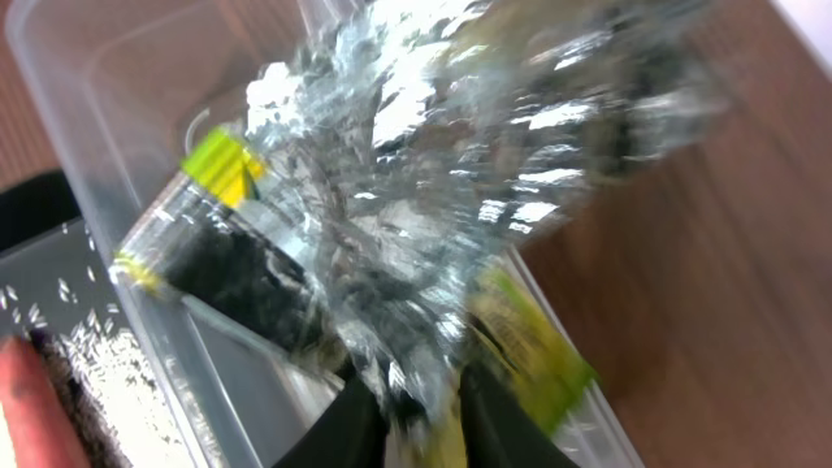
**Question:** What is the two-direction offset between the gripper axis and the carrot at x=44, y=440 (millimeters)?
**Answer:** left: 186 millimeters and down: 111 millimeters

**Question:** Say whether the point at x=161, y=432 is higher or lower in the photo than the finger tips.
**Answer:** lower

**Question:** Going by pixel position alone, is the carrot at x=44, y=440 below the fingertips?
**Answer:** yes

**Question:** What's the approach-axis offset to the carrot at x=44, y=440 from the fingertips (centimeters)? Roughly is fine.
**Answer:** 7 centimeters

